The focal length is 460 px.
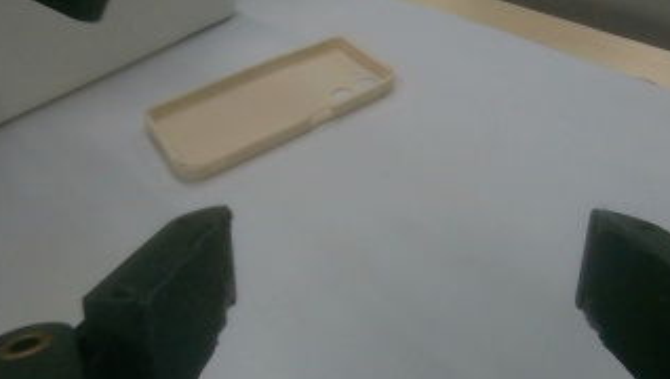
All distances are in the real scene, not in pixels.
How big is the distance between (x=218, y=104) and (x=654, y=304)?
312 millimetres

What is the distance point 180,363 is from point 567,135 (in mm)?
291

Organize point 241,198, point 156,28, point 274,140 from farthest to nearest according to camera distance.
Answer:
point 156,28, point 274,140, point 241,198

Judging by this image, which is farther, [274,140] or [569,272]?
[274,140]

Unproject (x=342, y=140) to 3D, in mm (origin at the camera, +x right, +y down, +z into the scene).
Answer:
(5, -33, 307)

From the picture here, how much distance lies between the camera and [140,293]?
0.07 meters

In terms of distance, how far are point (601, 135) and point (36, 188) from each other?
36.2 centimetres

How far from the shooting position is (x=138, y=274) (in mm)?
72

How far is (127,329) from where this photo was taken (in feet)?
0.21

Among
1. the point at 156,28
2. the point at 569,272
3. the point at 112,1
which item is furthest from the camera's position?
the point at 156,28

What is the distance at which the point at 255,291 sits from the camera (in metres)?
0.23

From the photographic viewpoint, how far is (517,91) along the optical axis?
33.0 centimetres

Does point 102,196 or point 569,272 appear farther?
point 102,196

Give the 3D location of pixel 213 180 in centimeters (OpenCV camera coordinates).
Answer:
(-7.4, -0.6, 28.9)

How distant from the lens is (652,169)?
26.8cm

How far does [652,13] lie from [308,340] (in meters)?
2.17

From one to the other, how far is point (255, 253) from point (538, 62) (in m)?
0.27

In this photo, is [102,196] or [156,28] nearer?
[102,196]

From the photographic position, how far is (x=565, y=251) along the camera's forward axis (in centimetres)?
23.3

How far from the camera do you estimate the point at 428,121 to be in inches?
12.37

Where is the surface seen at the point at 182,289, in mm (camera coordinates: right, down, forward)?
(-24, 16, 75)

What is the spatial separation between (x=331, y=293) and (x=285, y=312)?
24 mm

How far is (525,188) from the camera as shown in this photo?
26.6 cm
